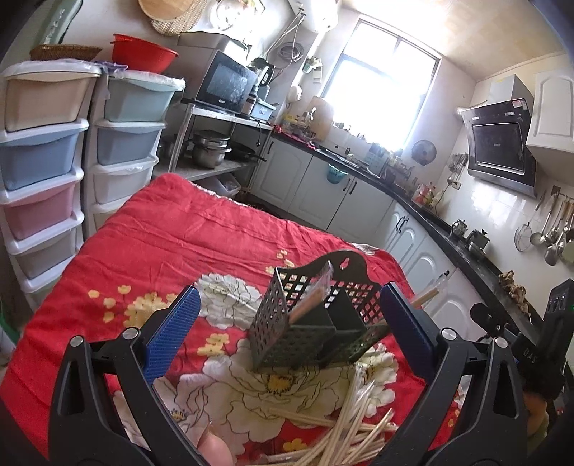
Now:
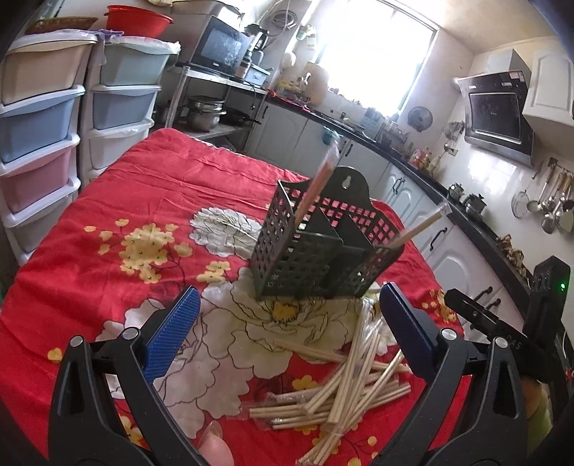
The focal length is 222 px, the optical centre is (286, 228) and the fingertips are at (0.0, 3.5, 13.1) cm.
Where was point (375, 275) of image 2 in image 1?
[369, 345]
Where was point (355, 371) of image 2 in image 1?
[342, 434]
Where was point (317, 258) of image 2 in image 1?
[311, 341]
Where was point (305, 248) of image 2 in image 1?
[299, 335]
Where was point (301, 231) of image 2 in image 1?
[295, 325]
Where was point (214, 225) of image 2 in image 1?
[214, 295]
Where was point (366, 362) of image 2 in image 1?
[354, 425]
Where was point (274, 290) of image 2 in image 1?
[271, 364]
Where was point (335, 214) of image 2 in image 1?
[332, 291]
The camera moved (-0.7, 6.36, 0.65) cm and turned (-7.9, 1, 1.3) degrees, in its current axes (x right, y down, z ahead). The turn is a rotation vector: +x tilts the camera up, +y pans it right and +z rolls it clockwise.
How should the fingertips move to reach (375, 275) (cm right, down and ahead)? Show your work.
Same point in image 1: (369, 345)
Lens distortion: too large to triangulate
Depth ~ 29.6 cm
Right of the camera ~ 12.8 cm
Down from the camera ~ 6.7 cm
From the fingertips = (right, down, depth) - fingertips = (12.8, 6.7, 29.6) - (0.0, 3.5, 13.1) = (12.8, 3.2, 16.5) cm
Is that point where the fingertips would close? no
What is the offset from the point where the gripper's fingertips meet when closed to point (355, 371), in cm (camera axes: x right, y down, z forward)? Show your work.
Same point in image 1: (342, 434)
Lens distortion: too large to triangulate
Depth ~ 20.3 cm
Right of the camera ~ 7.8 cm
Down from the camera ~ 16.1 cm
From the fingertips = (right, down, depth) - fingertips = (7.8, 16.1, 20.3) - (0.0, 3.5, 13.1) = (7.8, 12.6, 7.2) cm
Is that point where the fingertips would close? no
